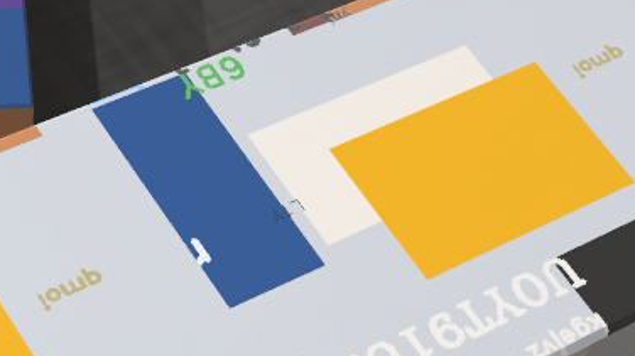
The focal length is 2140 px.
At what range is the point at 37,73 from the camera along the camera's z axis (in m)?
0.617

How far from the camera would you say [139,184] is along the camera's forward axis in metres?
0.237

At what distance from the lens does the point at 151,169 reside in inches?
9.39

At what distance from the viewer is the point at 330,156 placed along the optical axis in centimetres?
24.3
